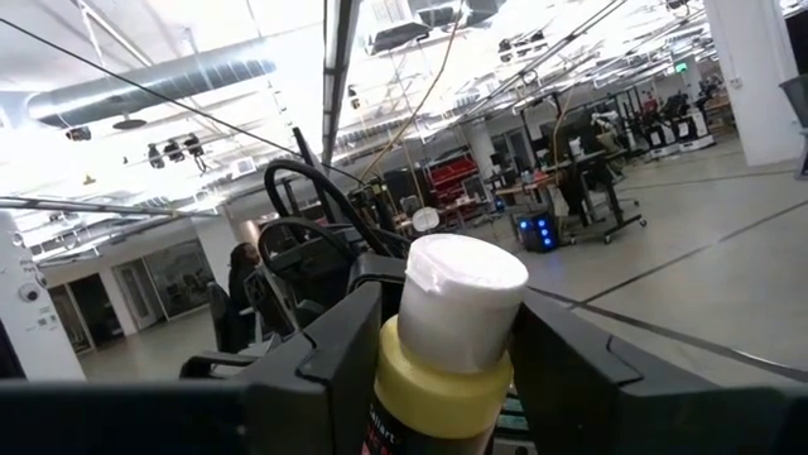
jaws-to-white cap translation (centimetres): 0 to the right / 2 up / 2 back
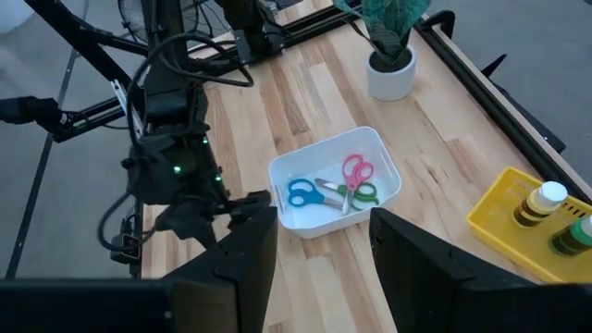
jaws-to-green bottle at (570,241) translation (centimetres): 34 to the right / 17 down / 23 forward
